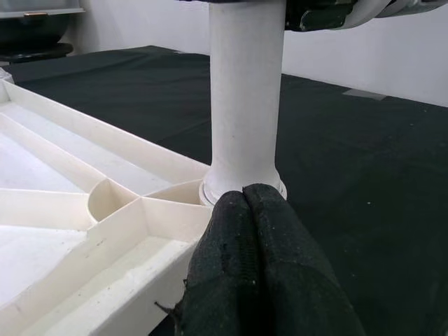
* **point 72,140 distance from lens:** 323mm
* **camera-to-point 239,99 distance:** 153mm
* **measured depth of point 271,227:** 69mm
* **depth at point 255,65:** 144mm
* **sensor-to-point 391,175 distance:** 285mm
